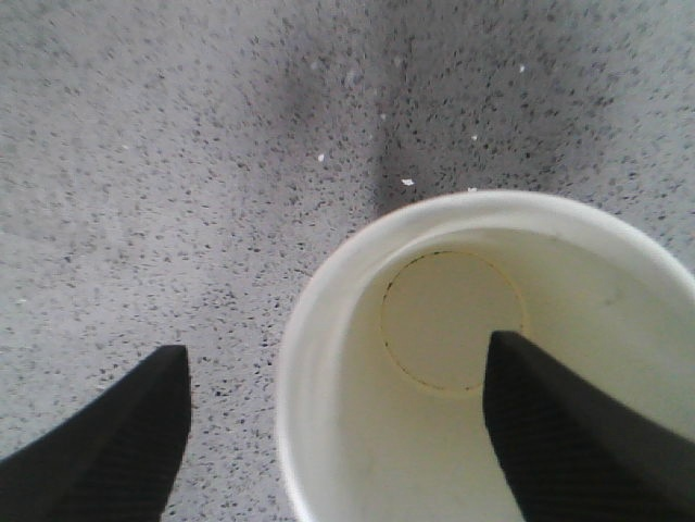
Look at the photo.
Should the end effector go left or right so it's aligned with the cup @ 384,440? Right
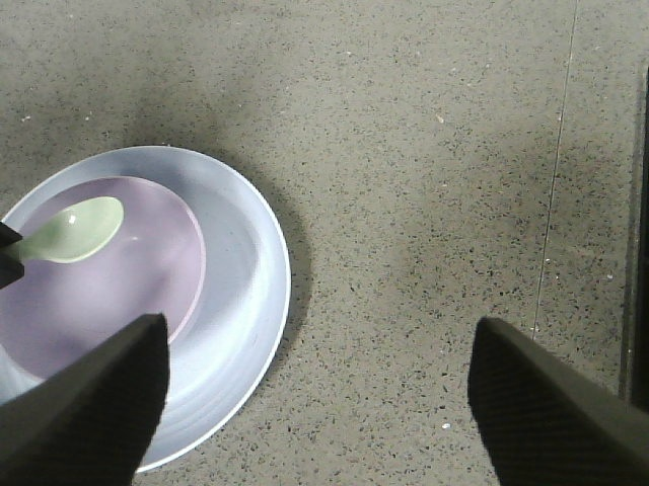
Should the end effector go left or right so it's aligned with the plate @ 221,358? Left
